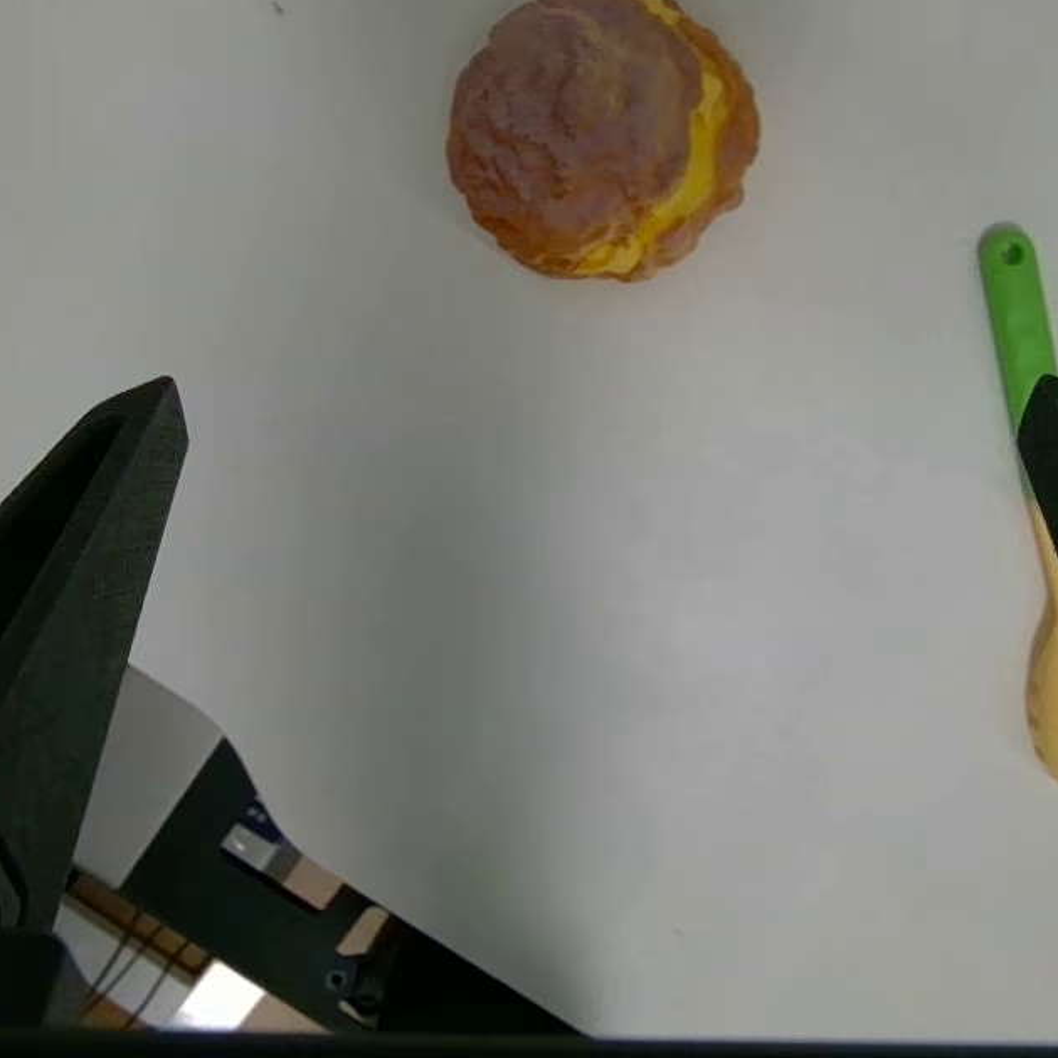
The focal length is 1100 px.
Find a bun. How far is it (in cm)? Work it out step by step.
Position in the image: (603, 130)
Edge pixels: (494, 240), (701, 26)
Size in the image = sqrt((701 - 494)^2 + (240 - 26)^2) = 298 px
Physical size: about 7.2 cm
Distance from the camera = focal length * physical size / size in the image = 1100 * 7.2 / 298 = 26.6 cm
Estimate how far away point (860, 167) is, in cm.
30.5
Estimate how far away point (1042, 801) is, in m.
0.342
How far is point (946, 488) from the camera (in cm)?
32.2
